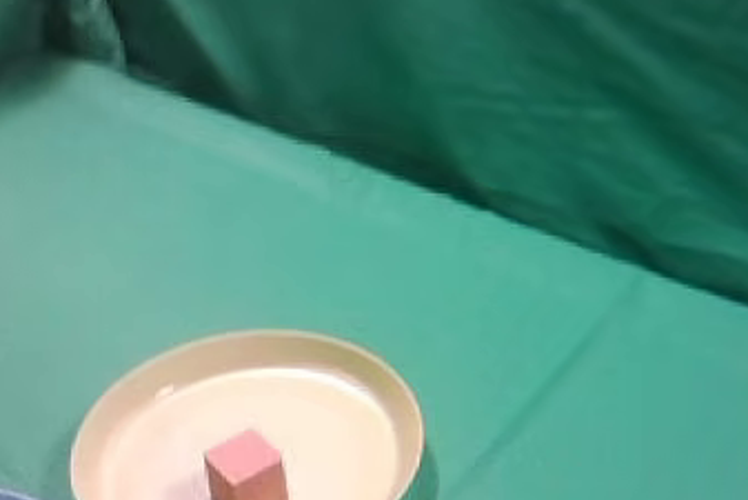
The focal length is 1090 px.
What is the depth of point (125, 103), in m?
0.913
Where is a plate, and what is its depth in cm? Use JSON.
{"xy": [329, 405], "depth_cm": 62.9}
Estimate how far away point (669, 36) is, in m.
0.672
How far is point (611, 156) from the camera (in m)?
0.737
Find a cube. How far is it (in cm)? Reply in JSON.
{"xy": [245, 474], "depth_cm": 54.9}
